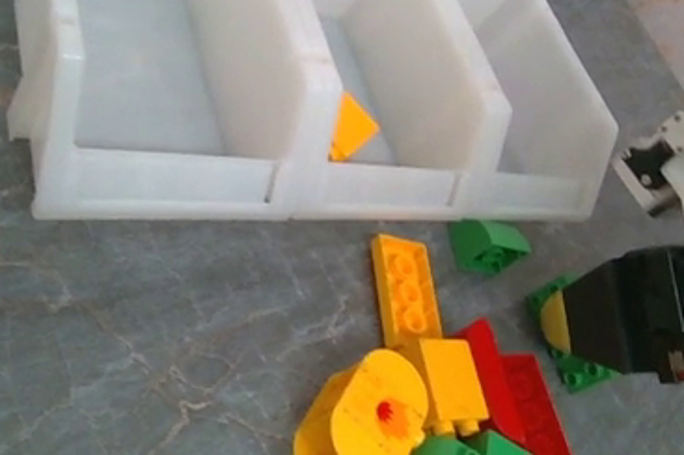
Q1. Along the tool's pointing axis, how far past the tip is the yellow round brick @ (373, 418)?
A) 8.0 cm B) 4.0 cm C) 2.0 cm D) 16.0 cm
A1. D)

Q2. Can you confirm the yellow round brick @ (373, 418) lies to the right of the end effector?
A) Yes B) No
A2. A)

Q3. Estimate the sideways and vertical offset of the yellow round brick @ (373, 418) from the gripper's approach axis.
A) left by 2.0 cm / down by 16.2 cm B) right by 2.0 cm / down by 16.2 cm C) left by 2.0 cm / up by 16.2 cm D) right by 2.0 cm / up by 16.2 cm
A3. B)

